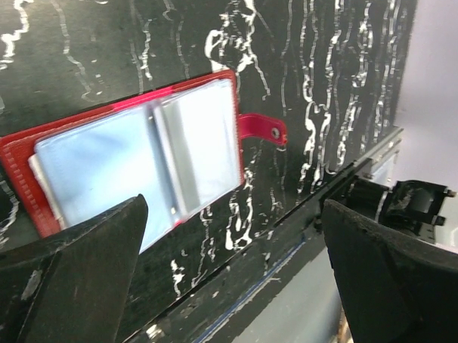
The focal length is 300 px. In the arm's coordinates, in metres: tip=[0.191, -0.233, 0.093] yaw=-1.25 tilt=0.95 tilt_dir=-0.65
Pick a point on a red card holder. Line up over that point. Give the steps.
Red card holder: pixel (17, 145)
Spot straight below the gripper: (152, 167)
Gap right in the image ≈ -0.066 m
Gap up in the image ≈ 0.030 m
Image right, in the arm's axes = (cos(yaw), sin(yaw)) = (cos(-1.25), sin(-1.25)) = (0.315, -0.949)
Image up, in the arm's axes = (-sin(yaw), cos(yaw)) = (0.949, 0.315)
Move = gap right * image right + gap up * image up = -0.066 * (0.315, -0.949) + 0.030 * (0.949, 0.315) = (0.008, 0.072) m
Target = tip + move = (0.191, -0.233) + (0.008, 0.072) = (0.199, -0.161) m
Distance to move = sqrt(0.008^2 + 0.072^2) = 0.072 m
Lined up before the move (within 0.02 m)? 0.072 >= 0.02, so no
